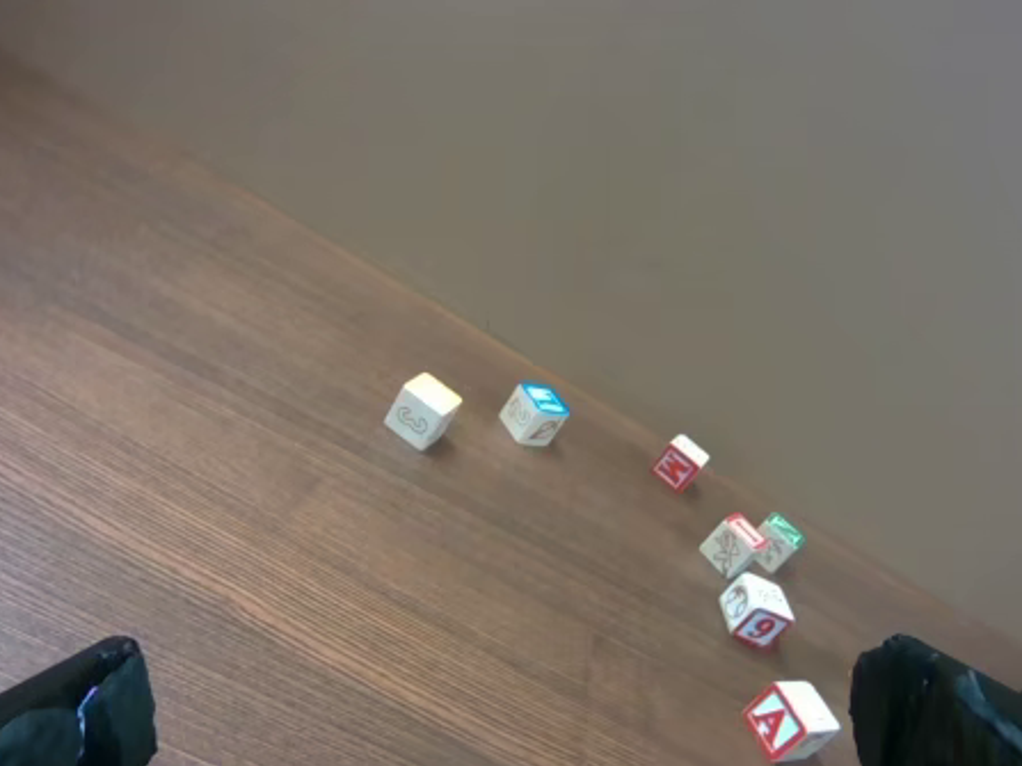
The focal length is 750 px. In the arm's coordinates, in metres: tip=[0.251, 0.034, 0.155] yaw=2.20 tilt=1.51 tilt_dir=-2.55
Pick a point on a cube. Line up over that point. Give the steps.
Cube: at (792, 721)
Where the gripper would land: below the picture
Offset right in the picture ≈ 0.246 m
Offset up in the picture ≈ 0.182 m
Picture right, in the arm's axes = (cos(yaw), sin(yaw)) = (cos(2.20), sin(2.20)) = (-0.589, 0.808)
Picture up, in the arm's axes = (-sin(yaw), cos(yaw)) = (-0.808, -0.589)
Move = offset right * picture right + offset up * picture up = 0.246 * (-0.589, 0.808) + 0.182 * (-0.808, -0.589) = (-0.292, 0.092) m
Target = tip + move = (0.251, 0.034) + (-0.292, 0.092) = (-0.041, 0.126) m
Distance to move = sqrt((-0.292)^2 + 0.092^2) = 0.306 m
Lined up before moving (within 0.02 m)? 0.306 >= 0.02, so no
